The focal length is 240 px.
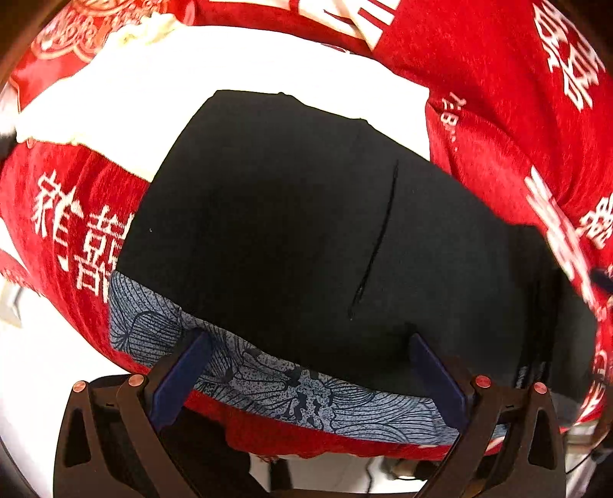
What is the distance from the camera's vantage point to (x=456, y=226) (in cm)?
12.7

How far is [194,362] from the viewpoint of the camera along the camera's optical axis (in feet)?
0.273

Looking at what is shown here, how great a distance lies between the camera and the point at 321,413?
0.104m

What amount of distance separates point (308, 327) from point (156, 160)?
0.141 m

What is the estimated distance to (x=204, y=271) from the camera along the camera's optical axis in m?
0.098

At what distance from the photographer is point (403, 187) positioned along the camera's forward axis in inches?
4.83

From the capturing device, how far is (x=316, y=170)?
115 millimetres

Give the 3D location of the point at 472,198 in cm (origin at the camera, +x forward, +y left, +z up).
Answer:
(13.6, -11.8, 4.7)

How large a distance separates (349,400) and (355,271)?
65 mm

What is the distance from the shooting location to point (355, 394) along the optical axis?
0.102 meters

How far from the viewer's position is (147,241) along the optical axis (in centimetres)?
9.4

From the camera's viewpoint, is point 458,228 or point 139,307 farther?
point 458,228

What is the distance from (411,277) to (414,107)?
245mm

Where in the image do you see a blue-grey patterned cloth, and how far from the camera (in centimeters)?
(291, 379), 10.0 centimeters

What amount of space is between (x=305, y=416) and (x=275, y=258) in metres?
0.083

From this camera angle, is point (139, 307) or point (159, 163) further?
point (159, 163)

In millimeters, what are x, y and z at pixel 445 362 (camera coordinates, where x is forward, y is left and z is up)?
(73, -53, -38)

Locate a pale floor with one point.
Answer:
(35, 345)
